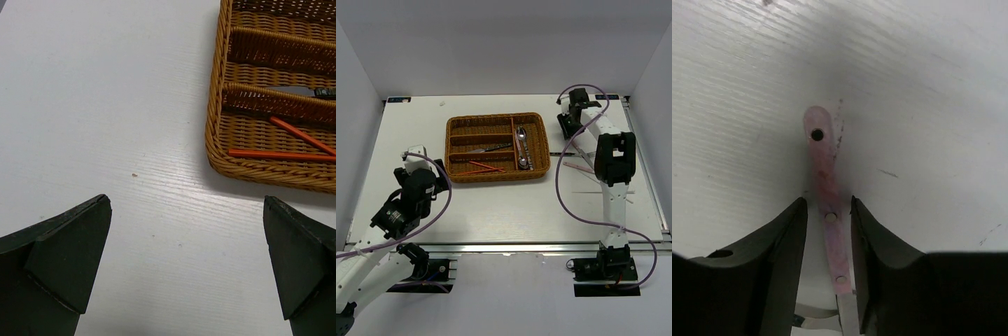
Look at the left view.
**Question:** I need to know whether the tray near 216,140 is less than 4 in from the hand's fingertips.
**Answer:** no

